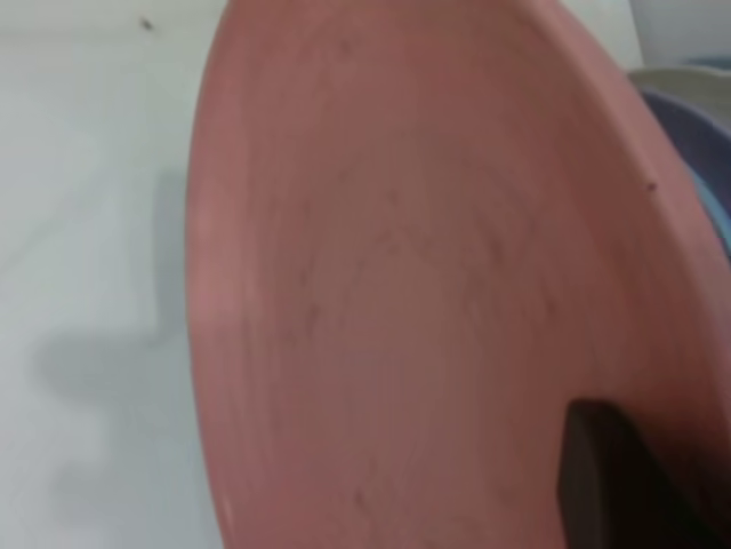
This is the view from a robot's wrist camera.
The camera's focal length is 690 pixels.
Estimate how far from the lens the surface at 146,337 is.
1) 35.3 centimetres 2) 49.7 centimetres

1) 35.3 centimetres

is the surface at 133,426 closer than 77 centimetres to the camera
1) No 2) Yes

2) Yes

So how far is the surface at 97,499 from the surface at 133,426?
1) 3.7 centimetres 2) 2.6 centimetres 3) 5.3 centimetres

1) 3.7 centimetres

Depth of the surface at 97,499 from the viewer?
1) 15.4 centimetres 2) 33.9 centimetres 3) 7.0 centimetres

2) 33.9 centimetres

distance from camera to the surface at 193,38?
1) 21.8 centimetres 2) 12.7 centimetres 3) 37.6 centimetres

3) 37.6 centimetres

